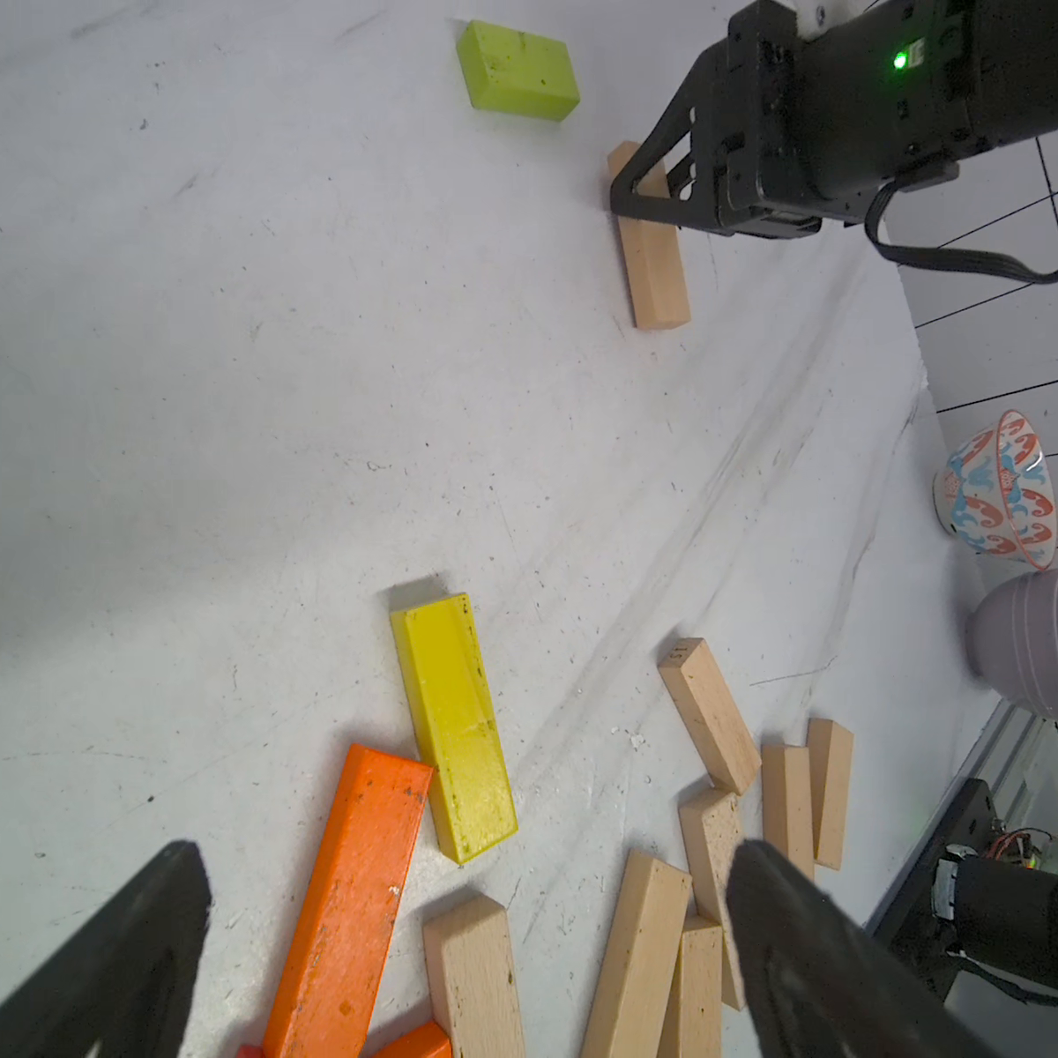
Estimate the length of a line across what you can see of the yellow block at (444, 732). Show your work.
True size ≈ 3.1 cm
Opposite edges: (416, 738), (494, 722)
Size in pixels = √((494 - 416)² + (738 - 722)²) = 80 px
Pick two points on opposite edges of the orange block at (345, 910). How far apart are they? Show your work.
True size ≈ 3.1 cm
Opposite edges: (305, 899), (393, 924)
Size in pixels = √((393 - 305)² + (924 - 899)²) = 91 px
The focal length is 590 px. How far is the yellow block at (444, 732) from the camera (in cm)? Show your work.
Depth = focal length · true size / size in pixels = 590 · 3.1 / 80 = 22.9 cm
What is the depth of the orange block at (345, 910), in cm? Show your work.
Depth = focal length · true size / size in pixels = 590 · 3.1 / 91 = 20.1 cm
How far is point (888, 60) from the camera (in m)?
0.207
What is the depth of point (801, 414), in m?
0.405
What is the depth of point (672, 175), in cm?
31.3
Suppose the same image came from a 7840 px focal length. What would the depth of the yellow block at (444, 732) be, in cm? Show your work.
Depth = focal length · true size / size in pixels = 7840 · 3.1 / 80 = 303.8 cm
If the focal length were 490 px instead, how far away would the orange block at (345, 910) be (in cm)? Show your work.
Depth = focal length · true size / size in pixels = 490 · 3.1 / 91 = 16.7 cm
